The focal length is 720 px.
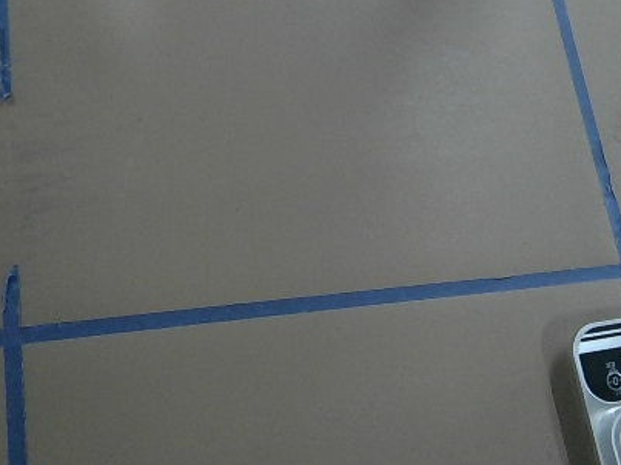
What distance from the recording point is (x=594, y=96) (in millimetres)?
532

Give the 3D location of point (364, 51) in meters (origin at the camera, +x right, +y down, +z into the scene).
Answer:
(0.038, -0.128, 0.513)

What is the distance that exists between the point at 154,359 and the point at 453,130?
0.26 meters

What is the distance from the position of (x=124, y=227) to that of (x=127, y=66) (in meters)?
0.11

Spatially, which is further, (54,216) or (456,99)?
(456,99)

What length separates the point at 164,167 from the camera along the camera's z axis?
0.47 meters

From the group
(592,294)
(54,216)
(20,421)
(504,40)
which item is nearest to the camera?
(20,421)

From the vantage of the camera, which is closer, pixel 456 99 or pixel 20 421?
pixel 20 421

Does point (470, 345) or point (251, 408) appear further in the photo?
point (470, 345)

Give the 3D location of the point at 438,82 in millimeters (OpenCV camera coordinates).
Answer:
(92, -107, 515)

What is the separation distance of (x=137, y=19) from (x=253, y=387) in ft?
0.84

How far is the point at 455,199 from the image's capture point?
1.603ft

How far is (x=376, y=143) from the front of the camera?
0.49m

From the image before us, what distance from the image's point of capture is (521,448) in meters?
0.44

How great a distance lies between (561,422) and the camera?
452 millimetres

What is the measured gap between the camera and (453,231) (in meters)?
0.48

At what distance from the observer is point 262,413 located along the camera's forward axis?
426mm

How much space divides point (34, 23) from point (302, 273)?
0.24m

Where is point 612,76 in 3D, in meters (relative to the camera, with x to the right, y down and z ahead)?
(0.229, -0.119, 0.540)

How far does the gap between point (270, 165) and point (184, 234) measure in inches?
2.89

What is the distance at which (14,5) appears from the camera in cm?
48.3

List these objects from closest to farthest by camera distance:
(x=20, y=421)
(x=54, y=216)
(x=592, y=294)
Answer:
1. (x=20, y=421)
2. (x=54, y=216)
3. (x=592, y=294)
